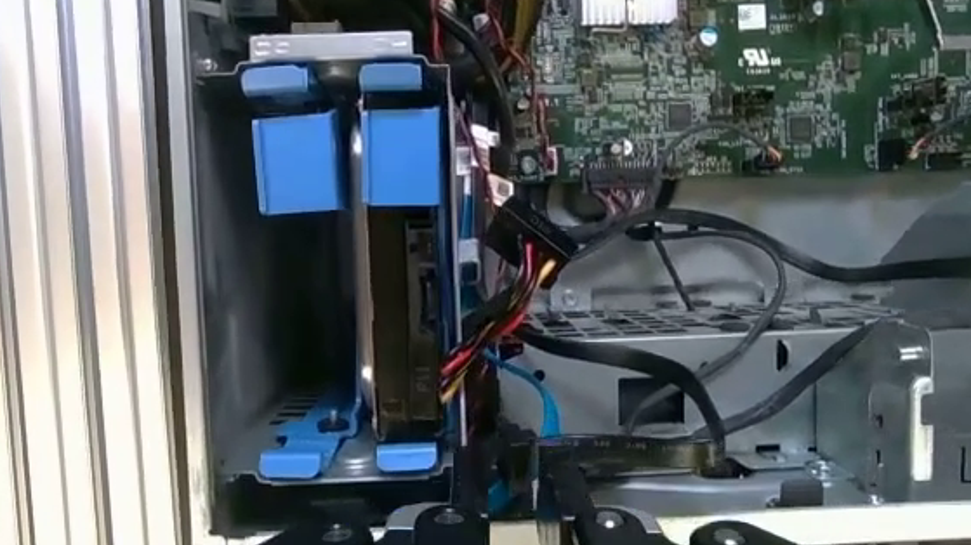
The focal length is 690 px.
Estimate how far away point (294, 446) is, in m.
0.200
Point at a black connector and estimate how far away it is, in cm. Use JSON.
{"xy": [520, 224], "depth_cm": 18.4}
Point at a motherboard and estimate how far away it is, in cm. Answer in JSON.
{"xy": [845, 51], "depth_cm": 32.5}
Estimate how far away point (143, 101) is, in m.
0.338
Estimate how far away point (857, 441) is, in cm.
22.3
